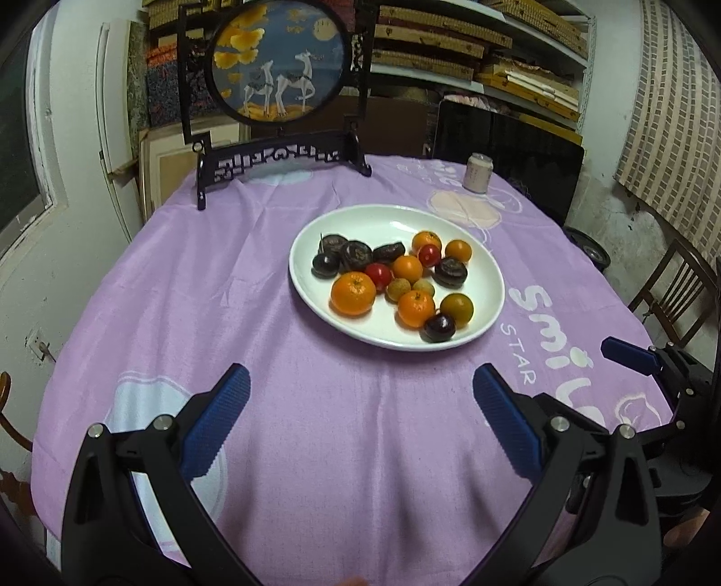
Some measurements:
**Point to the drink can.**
(478, 172)

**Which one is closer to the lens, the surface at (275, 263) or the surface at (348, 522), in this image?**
the surface at (348, 522)

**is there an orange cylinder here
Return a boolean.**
false

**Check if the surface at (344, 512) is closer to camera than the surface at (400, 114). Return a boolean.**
true

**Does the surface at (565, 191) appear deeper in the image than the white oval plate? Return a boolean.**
true

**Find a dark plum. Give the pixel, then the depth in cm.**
(438, 327), 24.9 cm

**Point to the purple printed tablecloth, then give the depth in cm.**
(271, 316), 26.6 cm

